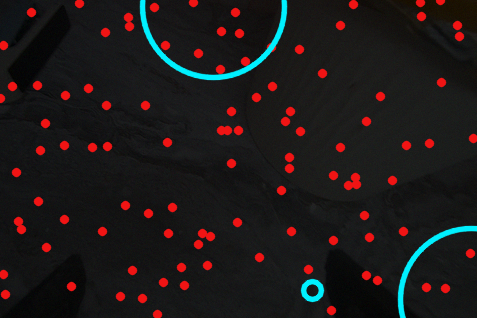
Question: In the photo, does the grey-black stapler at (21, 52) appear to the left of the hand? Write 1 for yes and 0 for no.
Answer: 1

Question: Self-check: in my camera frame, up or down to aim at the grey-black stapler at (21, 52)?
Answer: Up.

